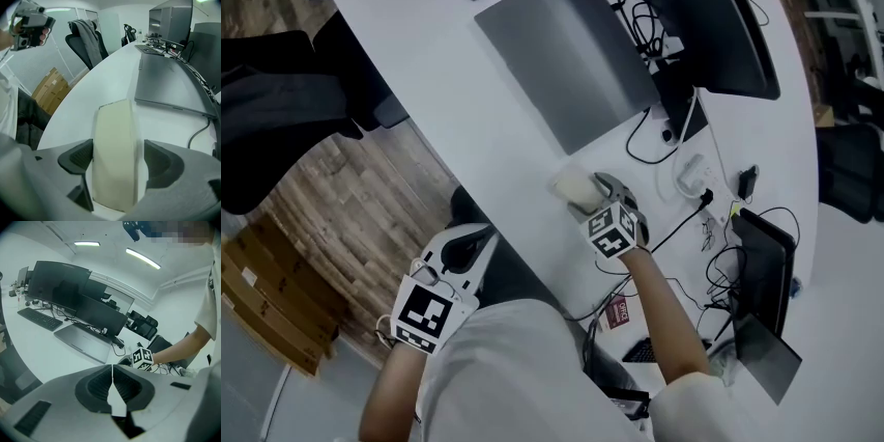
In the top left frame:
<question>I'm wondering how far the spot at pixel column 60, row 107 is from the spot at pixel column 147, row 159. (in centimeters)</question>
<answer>25.5 cm.</answer>
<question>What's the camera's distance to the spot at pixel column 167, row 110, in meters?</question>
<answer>0.113 m.</answer>
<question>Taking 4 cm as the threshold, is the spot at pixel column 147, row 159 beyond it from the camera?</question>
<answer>Yes.</answer>
